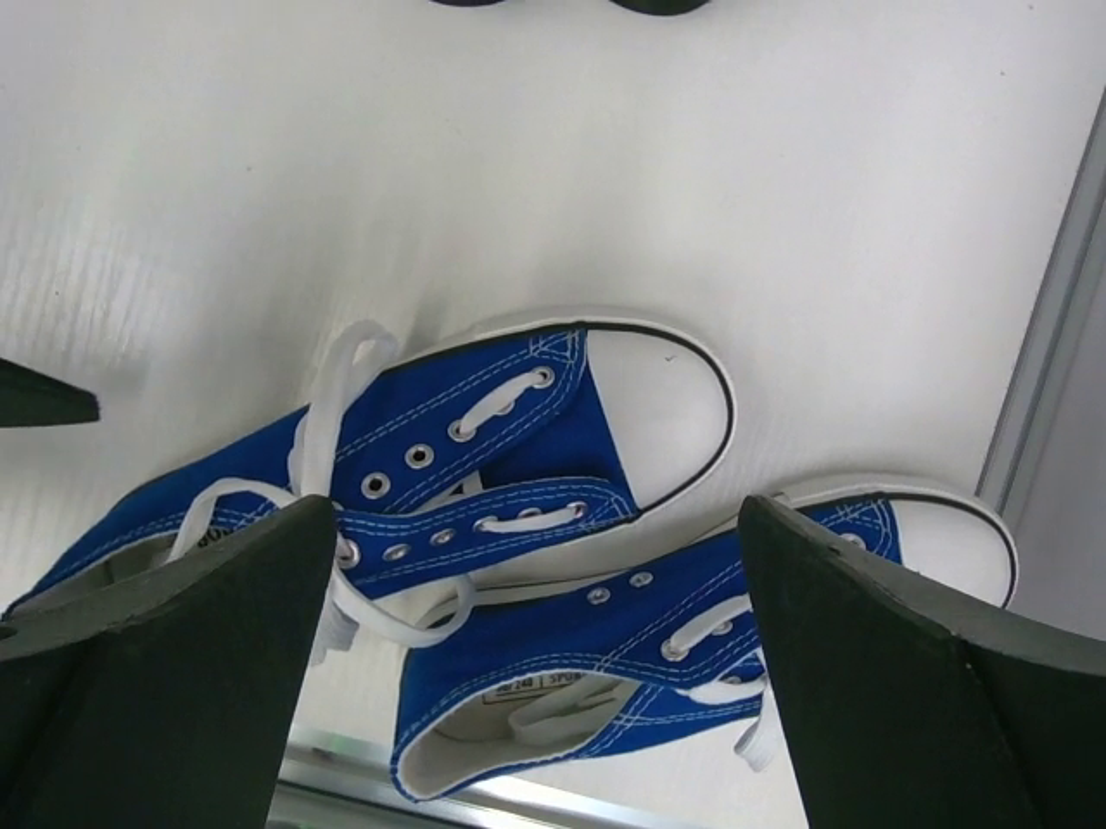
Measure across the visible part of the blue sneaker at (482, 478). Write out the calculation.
Real size ≈ 21.0 cm
Endpoints: (124, 499), (714, 466)
Apparent size = √((714 − 124)² + (499 − 466)²) = 591 px
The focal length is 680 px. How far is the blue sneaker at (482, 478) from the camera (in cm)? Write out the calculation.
Distance from the camera = focal length × real size ÷ apparent size = 680 × 21.0 ÷ 591 = 24.2 cm
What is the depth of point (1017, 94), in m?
0.295
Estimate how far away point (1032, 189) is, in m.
0.298
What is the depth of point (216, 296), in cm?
27.2
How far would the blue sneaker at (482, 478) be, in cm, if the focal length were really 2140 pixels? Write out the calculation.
Distance from the camera = focal length × real size ÷ apparent size = 2140 × 21.0 ÷ 591 = 76.0 cm
